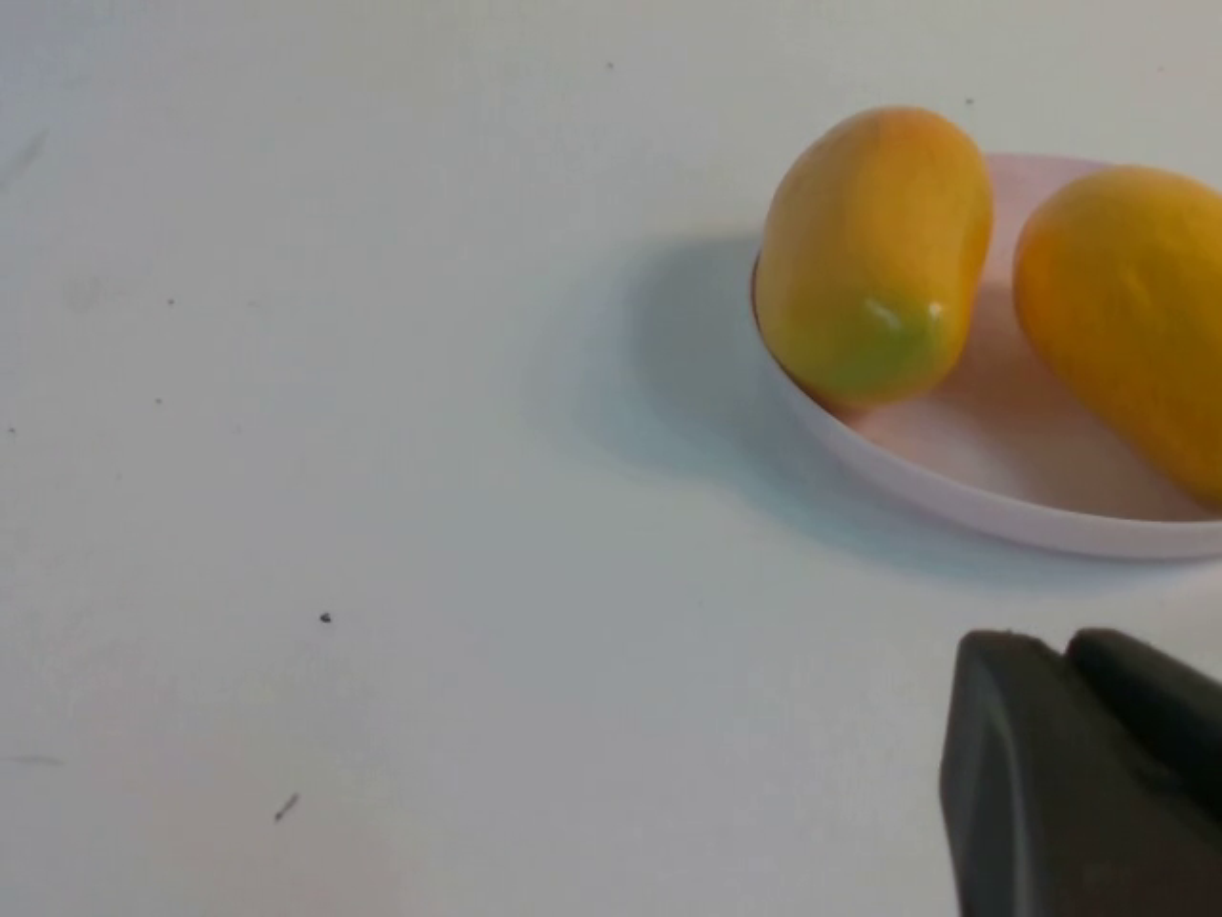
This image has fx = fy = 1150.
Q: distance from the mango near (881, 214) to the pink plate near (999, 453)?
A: 76 mm
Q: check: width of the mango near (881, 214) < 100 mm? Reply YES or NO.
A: YES
